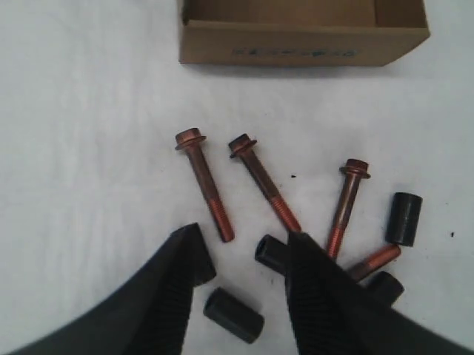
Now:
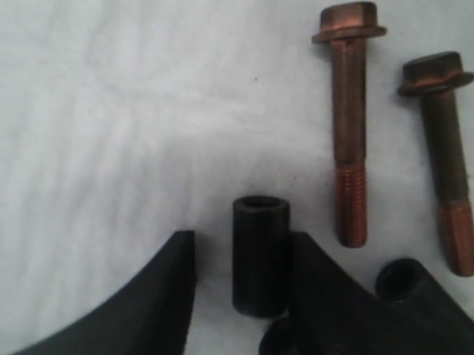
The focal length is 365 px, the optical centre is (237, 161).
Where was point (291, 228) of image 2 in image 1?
[201, 239]
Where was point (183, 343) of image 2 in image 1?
on the gripper
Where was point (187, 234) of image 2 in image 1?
on the gripper
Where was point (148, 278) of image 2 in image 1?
on the gripper
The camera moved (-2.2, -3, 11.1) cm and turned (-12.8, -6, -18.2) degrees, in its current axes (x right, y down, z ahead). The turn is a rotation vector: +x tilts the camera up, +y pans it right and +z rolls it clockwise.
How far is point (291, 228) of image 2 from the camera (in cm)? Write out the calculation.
In image 1: (201, 239)
Lens distortion: small
Corrected for the turn = (201, 239) rotated by (12.8, 6, 18.2) degrees = (230, 149)
Shift in y = 149 − 228 = -79 px
Pixels from centre = 149 − 161 = -12 px
Depth = (focal length × move down − pixels from centre × move ahead) ÷ shift = (365 × (-3) − (-12) × 11.1) ÷ (-79) = (-1095 − (-133.2)) ÷ (-79) = -961.8 ÷ (-79) = 12.2 cm
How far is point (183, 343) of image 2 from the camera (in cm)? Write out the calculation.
In image 1: it moves with the camera, so can't triangulate
Estimated depth ≈ 10.0 cm
